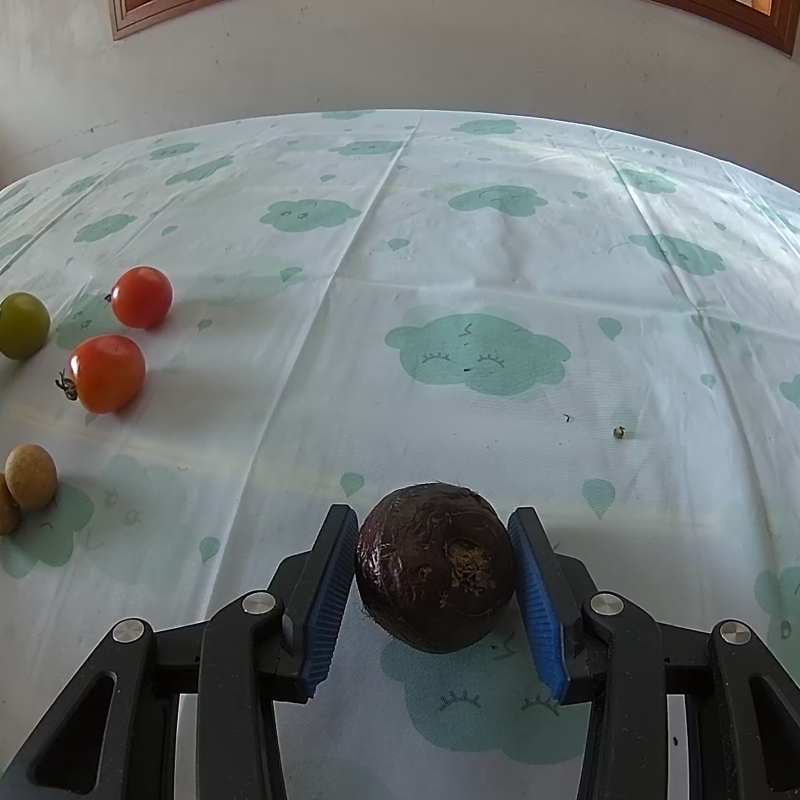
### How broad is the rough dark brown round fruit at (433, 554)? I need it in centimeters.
3.7cm

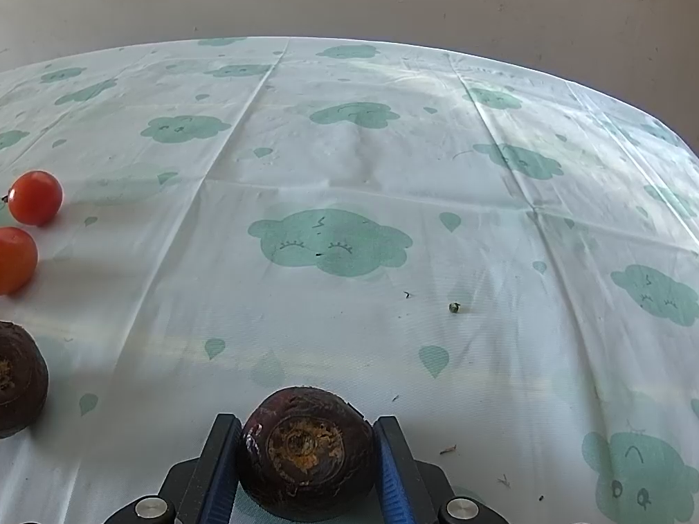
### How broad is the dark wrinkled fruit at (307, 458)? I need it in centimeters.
3.5cm

